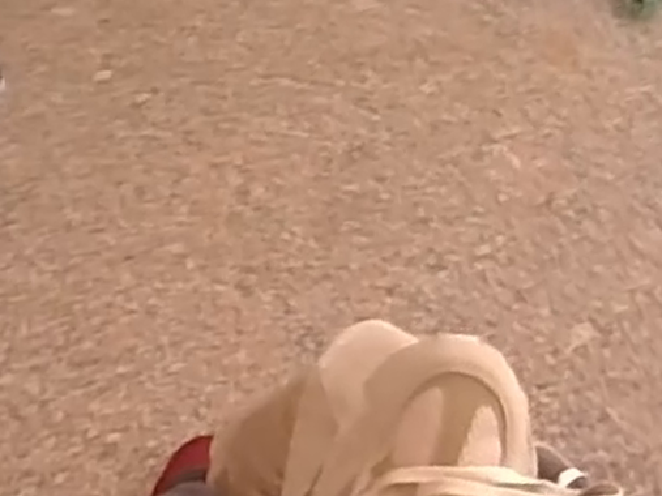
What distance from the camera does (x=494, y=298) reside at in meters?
1.026

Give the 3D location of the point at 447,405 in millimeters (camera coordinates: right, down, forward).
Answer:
(57, 74, 468)

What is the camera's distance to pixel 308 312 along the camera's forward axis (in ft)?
3.349

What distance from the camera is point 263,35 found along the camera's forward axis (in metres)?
1.241

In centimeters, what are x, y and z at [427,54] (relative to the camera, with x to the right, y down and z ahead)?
(12.6, -25.3, 122.4)

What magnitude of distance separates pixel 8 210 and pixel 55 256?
0.087m

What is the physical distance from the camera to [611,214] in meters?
1.080

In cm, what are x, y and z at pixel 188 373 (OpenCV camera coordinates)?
(-14.1, 12.3, 98.3)

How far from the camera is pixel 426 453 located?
1.516 ft

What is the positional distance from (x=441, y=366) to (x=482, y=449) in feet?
0.143

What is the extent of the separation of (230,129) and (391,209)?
0.726ft

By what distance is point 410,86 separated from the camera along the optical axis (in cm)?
119.0

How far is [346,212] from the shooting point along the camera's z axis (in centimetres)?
107.8

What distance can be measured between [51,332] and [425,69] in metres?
0.548

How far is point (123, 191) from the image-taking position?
3.634ft

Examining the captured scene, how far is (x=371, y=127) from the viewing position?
3.753 feet

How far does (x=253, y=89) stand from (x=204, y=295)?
0.973 ft
